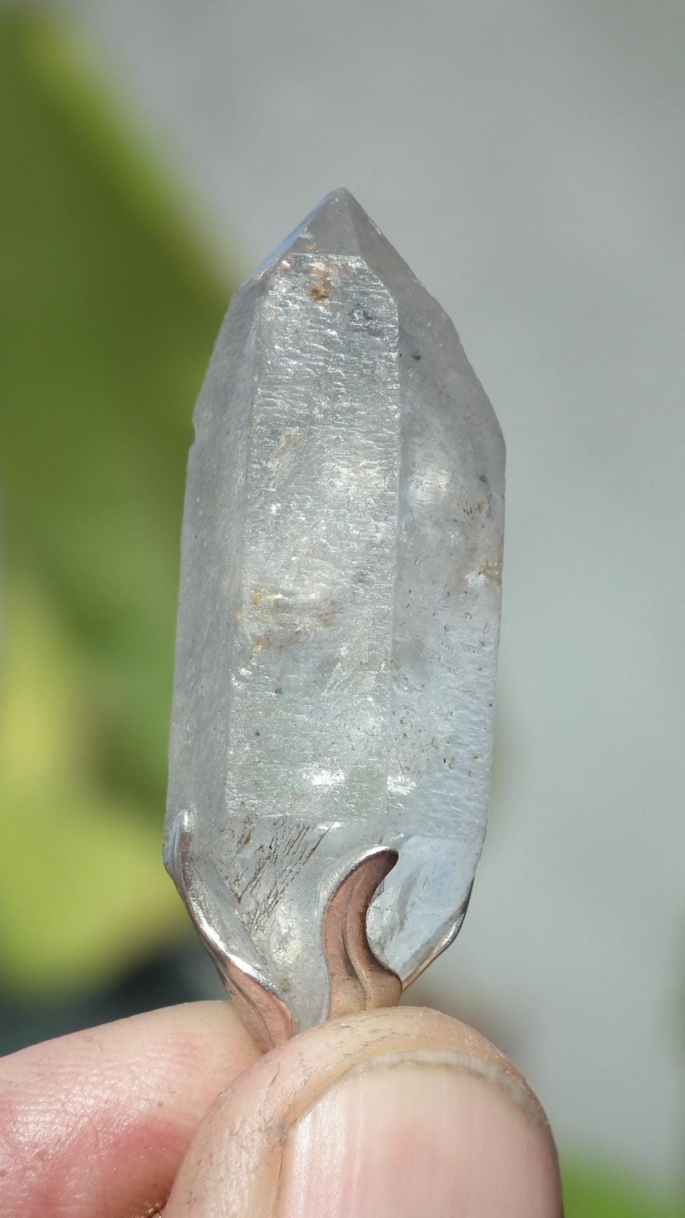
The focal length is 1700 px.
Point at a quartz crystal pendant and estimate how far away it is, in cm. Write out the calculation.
Location: (335, 628)
Endpoints: (317, 1019), (347, 196)
Apparent span = √((347 - 317)² + (1019 - 196)²) = 824 px
Actual span ≈ 4.5 cm
Distance = focal length · actual span / apparent span = 1700 · 4.5 / 824 = 9.3 cm
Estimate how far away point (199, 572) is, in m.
0.096
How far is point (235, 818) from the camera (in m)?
0.090
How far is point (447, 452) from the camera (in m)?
0.095
